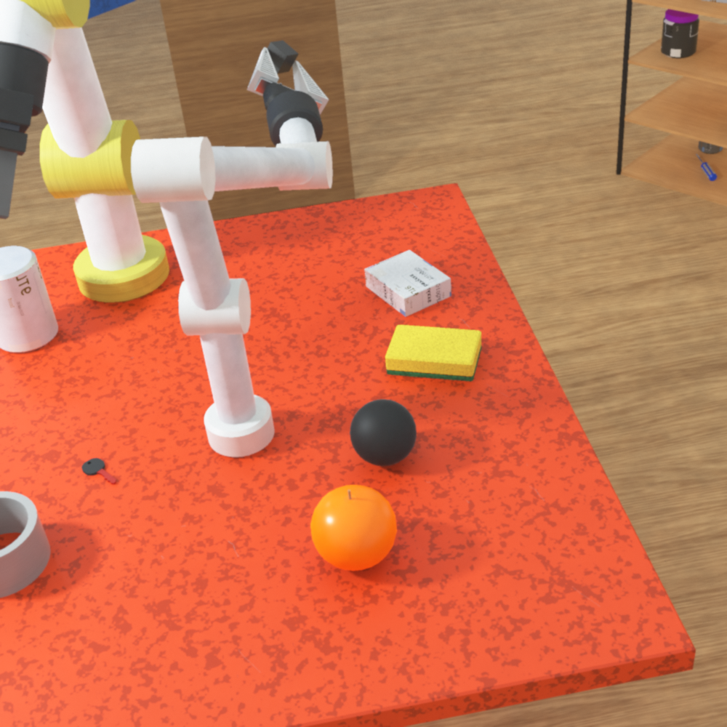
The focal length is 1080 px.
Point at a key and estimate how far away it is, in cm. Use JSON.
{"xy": [96, 469], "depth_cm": 111.5}
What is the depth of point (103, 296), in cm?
136.2
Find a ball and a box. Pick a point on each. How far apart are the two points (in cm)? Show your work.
Ball: pixel (383, 432), depth ≈ 104.3 cm
Box: pixel (408, 283), depth ≈ 129.8 cm
Difference in the image plane ≈ 16.7 cm
Depth difference = 129.8 - 104.3 = 25.5 cm
Distance = sqrt(difference in the image plane^2 + depth difference^2) = sqrt(16.7^2 + 25.5^2) = 30.5 cm
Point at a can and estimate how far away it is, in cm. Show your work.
Pixel: (24, 302)
Opposite edges: (29, 249), (29, 351)
Size in pixels = 351 - 249 = 102 px
Real size ≈ 12.2 cm
Depth = focal length * real size / size in pixels = 1080 * 12.2 / 102 = 129.2 cm
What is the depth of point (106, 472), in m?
1.11
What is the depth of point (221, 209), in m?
2.75
